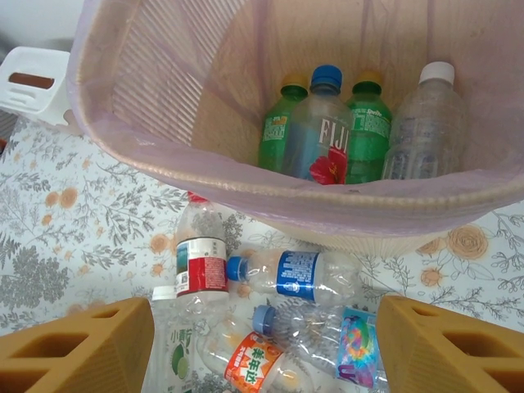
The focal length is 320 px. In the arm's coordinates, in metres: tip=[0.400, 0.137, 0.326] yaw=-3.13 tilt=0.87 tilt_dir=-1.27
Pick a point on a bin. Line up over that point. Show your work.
Bin: pixel (246, 183)
Where the gripper would land: (347, 316)
Gap right in the image ≈ -0.009 m
Gap up in the image ≈ 0.045 m
Image right, in the arm's axes = (cos(yaw), sin(yaw)) = (cos(-3.13), sin(-3.13)) = (-1.000, -0.012)
Image up, in the arm's axes = (-sin(yaw), cos(yaw)) = (0.012, -1.000)
Move = gap right * image right + gap up * image up = -0.009 * (-1.000, -0.012) + 0.045 * (0.012, -1.000) = (0.010, -0.045) m
Goal = tip + move = (0.400, 0.137) + (0.010, -0.045) = (0.410, 0.092) m
Length of the move = sqrt(0.010^2 + (-0.045)^2) = 0.046 m
Already lined up (within 0.02 m)? 0.046 >= 0.02, so no
